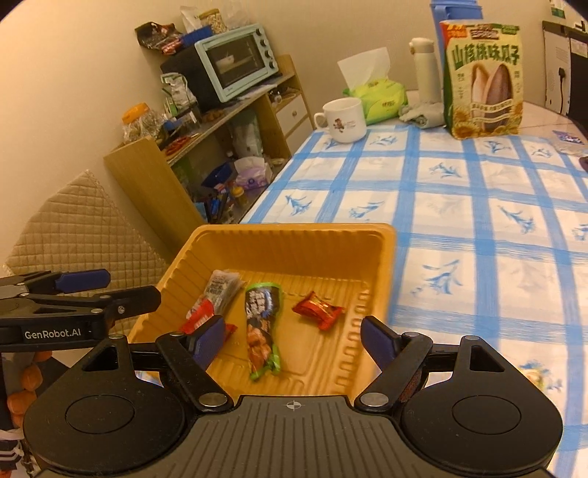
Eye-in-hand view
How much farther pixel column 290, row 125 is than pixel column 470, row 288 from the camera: 95.3 cm.
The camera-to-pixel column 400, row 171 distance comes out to 42.5 cm.
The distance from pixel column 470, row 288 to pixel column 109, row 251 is 94.2 cm.
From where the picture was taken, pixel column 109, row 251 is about 75.6 cm away.
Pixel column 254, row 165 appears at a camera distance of 110.8 cm.
